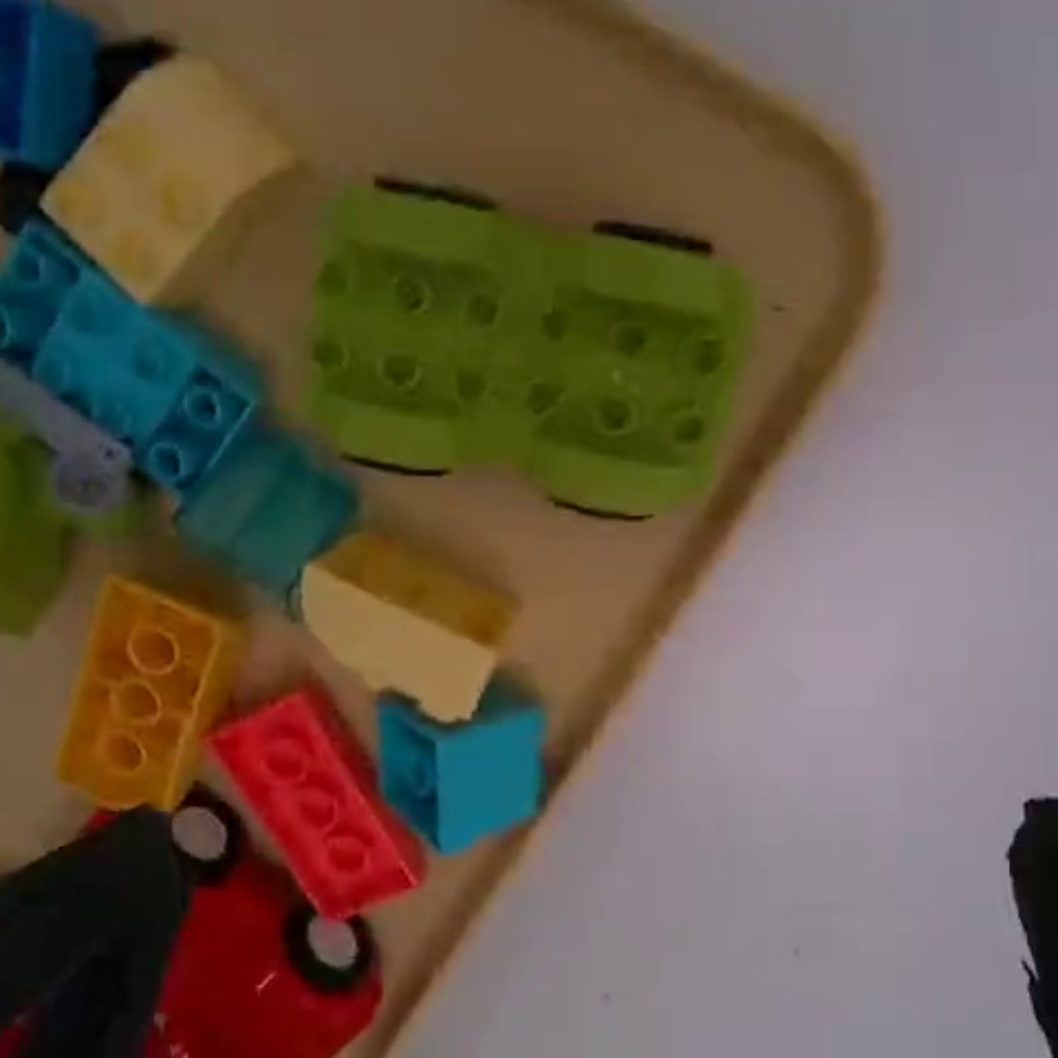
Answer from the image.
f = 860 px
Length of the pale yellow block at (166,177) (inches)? 1.9 inches
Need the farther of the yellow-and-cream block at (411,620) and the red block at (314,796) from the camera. The red block
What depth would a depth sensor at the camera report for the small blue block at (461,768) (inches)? 8.1 inches
